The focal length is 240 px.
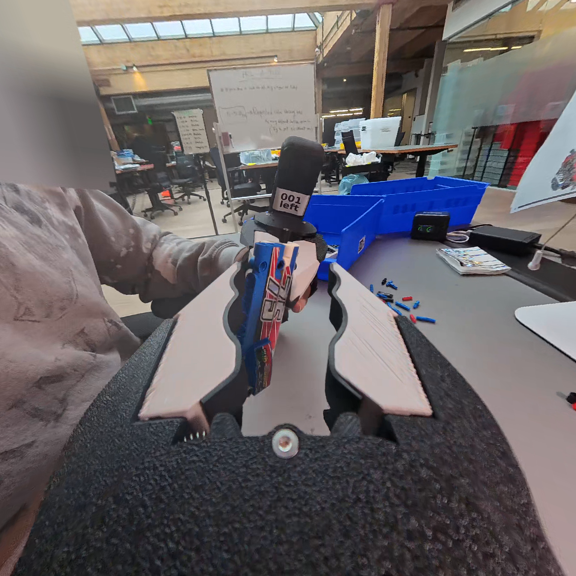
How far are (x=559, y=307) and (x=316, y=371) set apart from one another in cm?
34.7

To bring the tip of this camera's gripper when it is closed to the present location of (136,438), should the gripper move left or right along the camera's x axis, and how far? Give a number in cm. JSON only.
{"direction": "left", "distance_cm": 3.5}

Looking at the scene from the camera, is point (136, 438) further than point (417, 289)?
No

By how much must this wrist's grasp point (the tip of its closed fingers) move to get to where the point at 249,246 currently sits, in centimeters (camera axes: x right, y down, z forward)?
(-3.4, -2.2, 6.2)

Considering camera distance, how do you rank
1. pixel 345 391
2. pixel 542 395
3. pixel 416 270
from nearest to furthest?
1. pixel 345 391
2. pixel 542 395
3. pixel 416 270

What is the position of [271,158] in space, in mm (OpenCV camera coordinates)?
(-200, -1529, 2848)

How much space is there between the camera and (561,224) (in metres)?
2.406

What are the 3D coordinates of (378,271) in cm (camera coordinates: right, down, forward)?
(17.6, -3.3, 47.3)

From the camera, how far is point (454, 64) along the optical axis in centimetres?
449.9

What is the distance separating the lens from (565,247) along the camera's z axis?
6.456 ft

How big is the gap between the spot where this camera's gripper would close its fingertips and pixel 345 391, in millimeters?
96

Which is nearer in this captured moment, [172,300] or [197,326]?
[197,326]

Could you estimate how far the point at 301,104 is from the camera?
7.067ft

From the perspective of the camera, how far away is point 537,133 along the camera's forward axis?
3581 millimetres

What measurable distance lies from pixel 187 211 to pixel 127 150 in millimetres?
1656

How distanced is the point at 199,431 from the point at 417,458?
53mm

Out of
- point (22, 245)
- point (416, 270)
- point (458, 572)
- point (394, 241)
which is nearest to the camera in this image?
point (458, 572)

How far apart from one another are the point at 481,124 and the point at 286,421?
19.798 ft

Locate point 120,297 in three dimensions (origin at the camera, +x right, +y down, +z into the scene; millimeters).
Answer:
(-892, 49, 1289)

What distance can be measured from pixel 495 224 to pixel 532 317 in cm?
302.1

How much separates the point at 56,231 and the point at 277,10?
591.4 cm

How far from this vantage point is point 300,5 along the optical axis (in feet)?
13.052

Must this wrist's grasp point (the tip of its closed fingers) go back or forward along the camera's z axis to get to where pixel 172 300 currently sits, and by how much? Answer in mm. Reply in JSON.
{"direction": "forward", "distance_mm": 256}

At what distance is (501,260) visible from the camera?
46.5 centimetres

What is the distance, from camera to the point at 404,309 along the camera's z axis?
362 millimetres

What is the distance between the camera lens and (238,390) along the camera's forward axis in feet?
0.236
